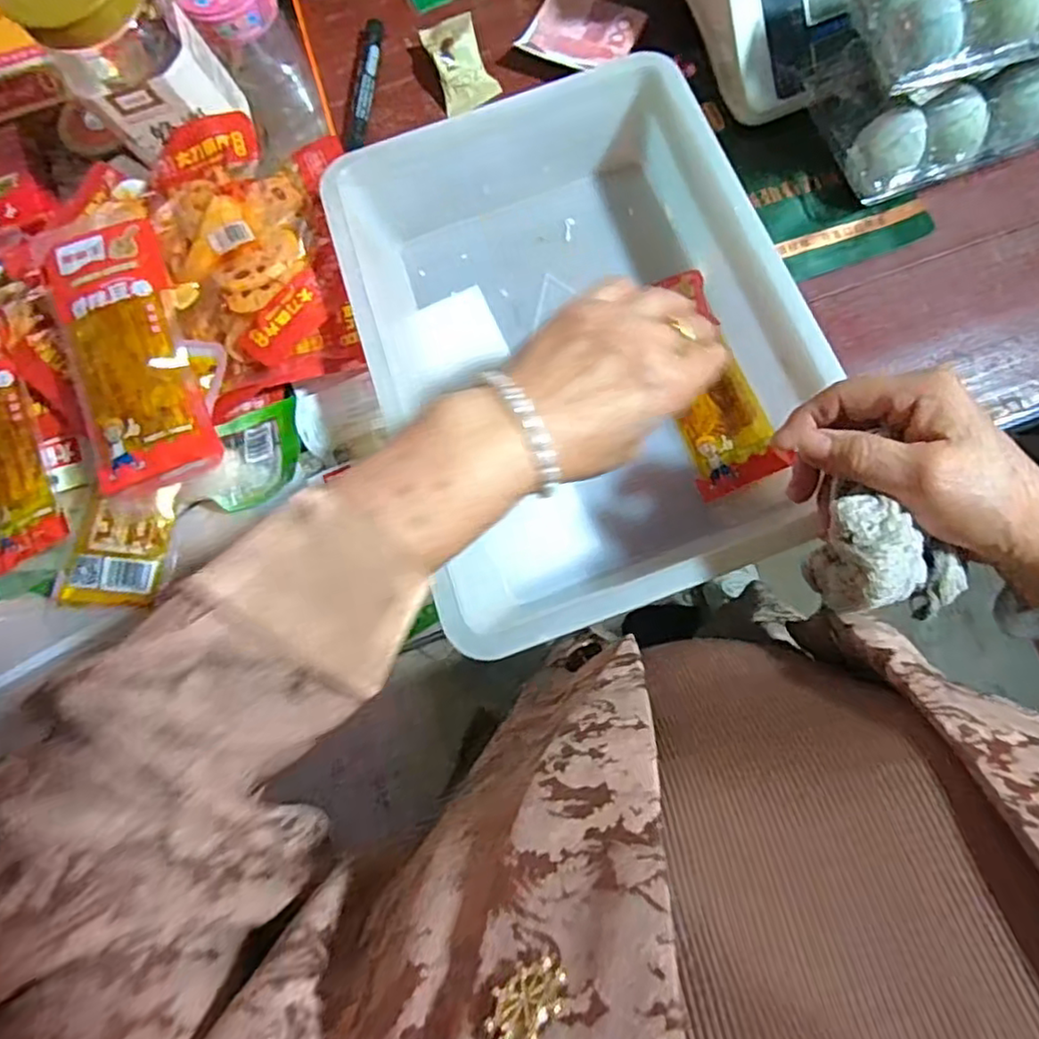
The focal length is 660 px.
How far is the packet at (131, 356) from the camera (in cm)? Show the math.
Edges: (87, 228), (162, 480)
Physical size across the line of sight ≈ 15.5 cm
Apparent size = √((162 − 87)² + (480 − 228)²) = 263 px
Depth = focal length × physical size ÷ apparent size = 660 × 15.5 ÷ 263 = 38.9 cm
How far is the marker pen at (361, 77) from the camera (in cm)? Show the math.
Edges: (375, 19), (351, 152)
Physical size across the line of sight ≈ 10.7 cm
Apparent size = √((375 − 351)² + (152 − 19)²) = 135 px
Depth = focal length × physical size ÷ apparent size = 660 × 10.7 ÷ 135 = 52.3 cm
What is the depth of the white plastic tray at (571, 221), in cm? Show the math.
Edges: (501, 99), (677, 593)
Physical size across the line of sight ≈ 33.9 cm
Apparent size = √((677 − 501)² + (593 − 99)²) = 524 px
Depth = focal length × physical size ÷ apparent size = 660 × 33.9 ÷ 524 = 42.7 cm
